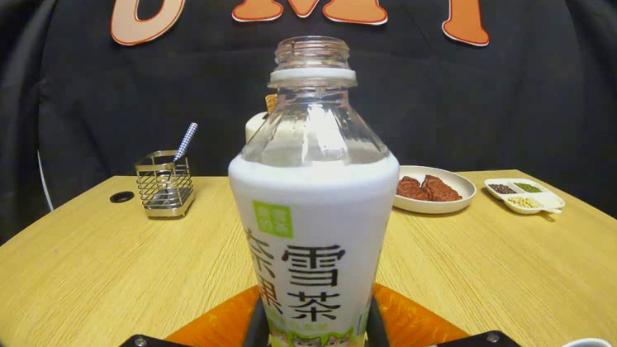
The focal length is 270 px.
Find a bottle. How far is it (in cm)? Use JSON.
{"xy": [312, 168], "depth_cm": 7.2}
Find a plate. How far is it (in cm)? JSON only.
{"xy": [459, 183], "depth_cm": 44.3}
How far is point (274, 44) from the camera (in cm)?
49.0
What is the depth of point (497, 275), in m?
0.220
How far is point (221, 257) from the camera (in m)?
0.262
